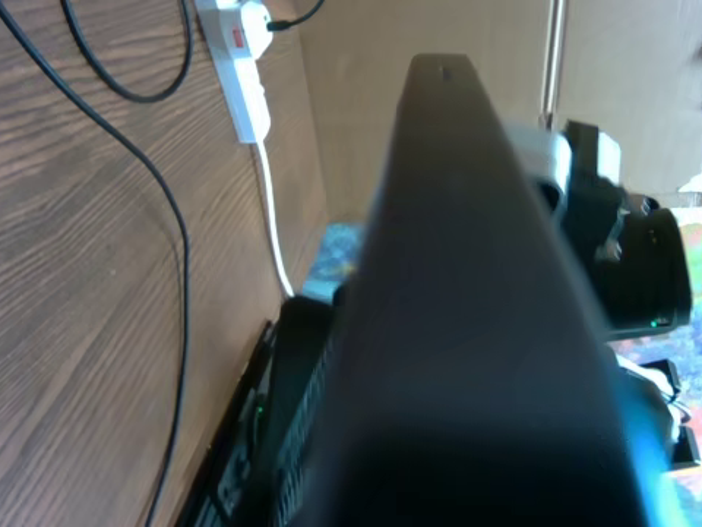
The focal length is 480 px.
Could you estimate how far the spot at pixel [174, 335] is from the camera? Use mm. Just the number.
444
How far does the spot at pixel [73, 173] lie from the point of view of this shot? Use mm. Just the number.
329
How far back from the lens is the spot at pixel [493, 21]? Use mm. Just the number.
778
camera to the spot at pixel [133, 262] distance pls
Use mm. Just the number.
387
